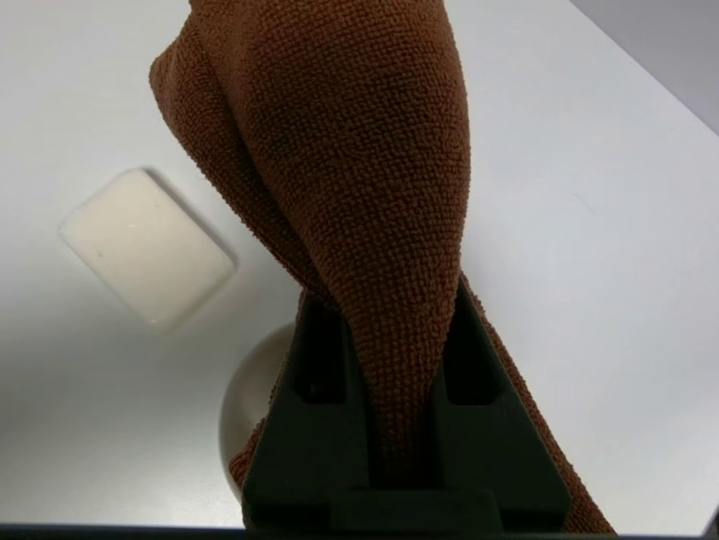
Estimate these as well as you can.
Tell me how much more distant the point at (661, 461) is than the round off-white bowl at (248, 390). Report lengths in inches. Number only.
4.3

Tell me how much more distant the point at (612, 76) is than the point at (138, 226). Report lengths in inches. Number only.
6.4

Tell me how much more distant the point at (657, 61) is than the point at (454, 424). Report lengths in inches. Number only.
13.3

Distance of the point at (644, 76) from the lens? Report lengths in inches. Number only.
17.2

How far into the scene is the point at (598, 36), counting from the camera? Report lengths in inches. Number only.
17.2

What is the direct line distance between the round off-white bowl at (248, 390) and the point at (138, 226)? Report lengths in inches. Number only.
4.5

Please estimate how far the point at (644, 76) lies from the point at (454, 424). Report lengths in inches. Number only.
18.4

